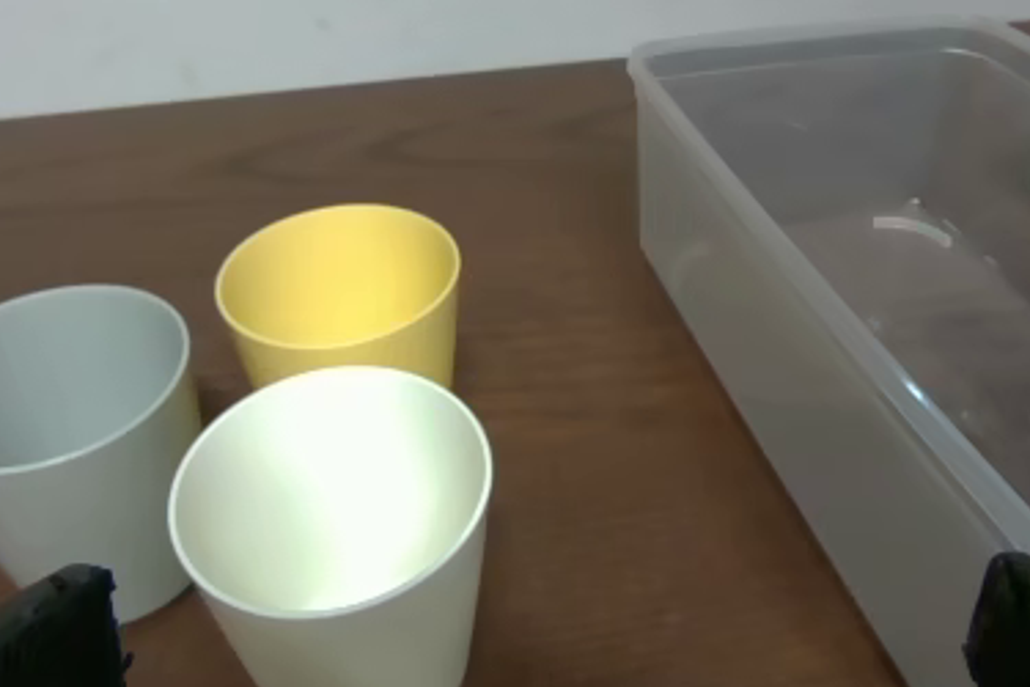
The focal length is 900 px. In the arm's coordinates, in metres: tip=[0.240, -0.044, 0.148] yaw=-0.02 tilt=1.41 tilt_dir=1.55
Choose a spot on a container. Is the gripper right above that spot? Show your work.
Container: pixel (1020, 386)
Where the gripper would land: below the picture
Error right in the picture: about 0.199 m
Error up in the picture: about 0.211 m
Picture right, in the arm's axes = (cos(yaw), sin(yaw)) = (cos(-0.02), sin(-0.02)) = (1.000, -0.020)
Picture up, in the arm's axes = (-sin(yaw), cos(yaw)) = (0.020, 1.000)
Move = error right * picture right + error up * picture up = 0.199 * (1.000, -0.020) + 0.211 * (0.020, 1.000) = (0.203, 0.207) m
Target = tip + move = (0.240, -0.044) + (0.203, 0.207) = (0.443, 0.163) m
Distance to move = sqrt(0.203^2 + 0.207^2) = 0.290 m
Lined up (within 0.02 m)? 0.290 >= 0.02, so no
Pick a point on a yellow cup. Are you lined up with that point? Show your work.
Yellow cup: pixel (341, 278)
Where the gripper would land: below the picture
Error right in the picture: about -0.065 m
Error up in the picture: about 0.202 m
Picture right, in the arm's axes = (cos(yaw), sin(yaw)) = (cos(-0.02), sin(-0.02)) = (1.000, -0.020)
Picture up, in the arm's axes = (-sin(yaw), cos(yaw)) = (0.020, 1.000)
Move = error right * picture right + error up * picture up = -0.065 * (1.000, -0.020) + 0.202 * (0.020, 1.000) = (-0.061, 0.203) m
Target = tip + move = (0.240, -0.044) + (-0.061, 0.203) = (0.179, 0.159) m
Distance to move = sqrt((-0.061)^2 + 0.203^2) = 0.212 m
Lined up (within 0.02 m)? 0.212 >= 0.02, so no
